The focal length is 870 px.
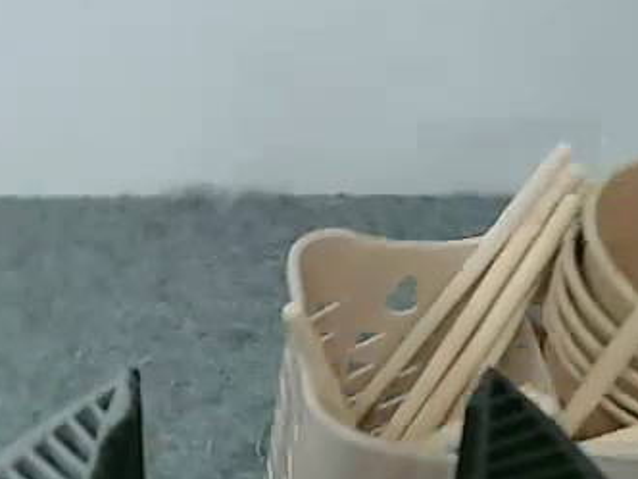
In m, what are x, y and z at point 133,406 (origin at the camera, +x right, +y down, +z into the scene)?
(-0.025, 0.023, 0.117)

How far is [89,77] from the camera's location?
1.549 ft

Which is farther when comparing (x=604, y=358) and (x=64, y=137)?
(x=64, y=137)

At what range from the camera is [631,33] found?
0.496 metres

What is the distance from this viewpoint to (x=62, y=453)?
0.334ft

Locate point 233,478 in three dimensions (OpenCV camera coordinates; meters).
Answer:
(-0.035, 0.097, 0.349)

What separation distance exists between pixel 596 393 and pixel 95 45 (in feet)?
1.090

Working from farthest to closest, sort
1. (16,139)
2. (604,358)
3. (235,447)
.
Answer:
(16,139) > (235,447) > (604,358)

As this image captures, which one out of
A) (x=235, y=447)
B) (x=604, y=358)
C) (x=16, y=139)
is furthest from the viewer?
(x=16, y=139)

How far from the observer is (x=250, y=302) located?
17.29 inches

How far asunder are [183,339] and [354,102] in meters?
0.174

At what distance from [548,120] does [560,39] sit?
0.052 metres

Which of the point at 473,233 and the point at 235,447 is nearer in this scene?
the point at 235,447

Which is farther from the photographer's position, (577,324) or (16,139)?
(16,139)

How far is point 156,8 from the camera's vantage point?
0.449 metres

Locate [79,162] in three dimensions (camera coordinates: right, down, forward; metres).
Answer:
(-0.143, -0.046, 0.507)

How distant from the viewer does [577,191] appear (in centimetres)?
25.8

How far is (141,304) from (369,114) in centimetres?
17.5

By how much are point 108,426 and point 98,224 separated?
376mm

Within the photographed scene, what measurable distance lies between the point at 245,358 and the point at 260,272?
6.0 centimetres

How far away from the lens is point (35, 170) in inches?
20.01

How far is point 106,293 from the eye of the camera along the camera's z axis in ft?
1.425

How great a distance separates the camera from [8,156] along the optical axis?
49.9 cm
